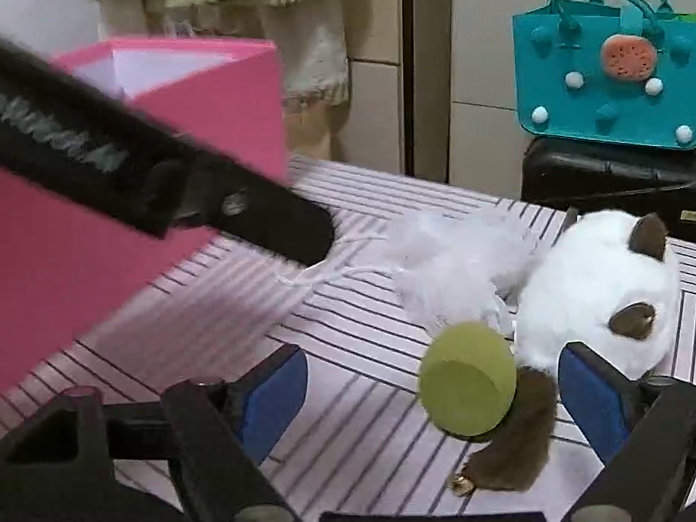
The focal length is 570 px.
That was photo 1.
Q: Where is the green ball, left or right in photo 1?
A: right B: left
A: A: right
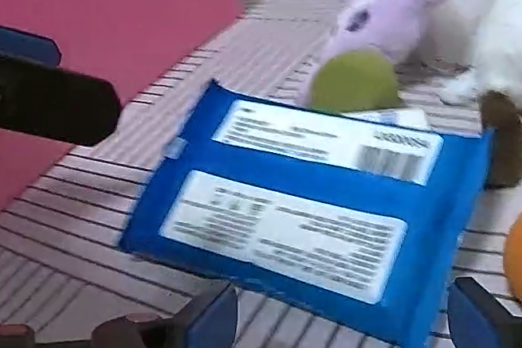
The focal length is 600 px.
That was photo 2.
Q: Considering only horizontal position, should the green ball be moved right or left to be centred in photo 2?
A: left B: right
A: A: left
